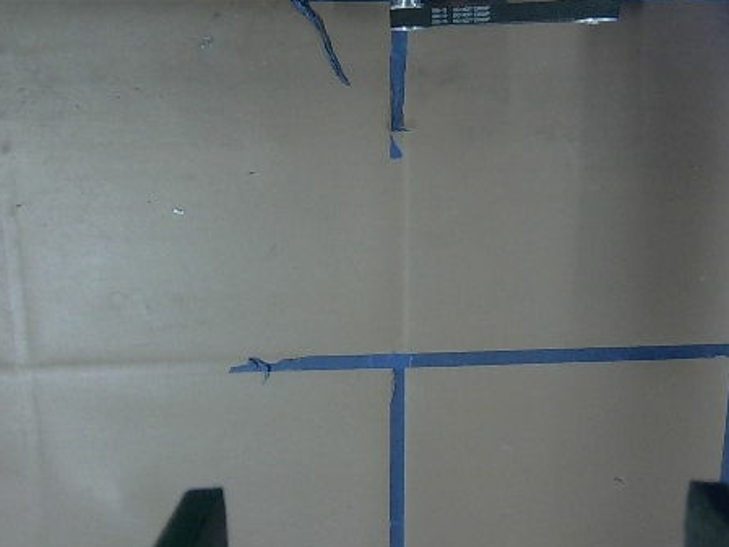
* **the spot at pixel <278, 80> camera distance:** 47.0 cm
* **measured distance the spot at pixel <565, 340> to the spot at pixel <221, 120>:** 27.3 cm
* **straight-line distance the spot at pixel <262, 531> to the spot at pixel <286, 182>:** 25.2 cm
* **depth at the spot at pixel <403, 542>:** 55.8 cm
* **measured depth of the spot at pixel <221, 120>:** 47.7 cm
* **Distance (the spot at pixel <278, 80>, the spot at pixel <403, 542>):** 33.8 cm
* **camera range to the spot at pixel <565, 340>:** 52.0 cm
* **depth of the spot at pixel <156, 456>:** 53.6 cm
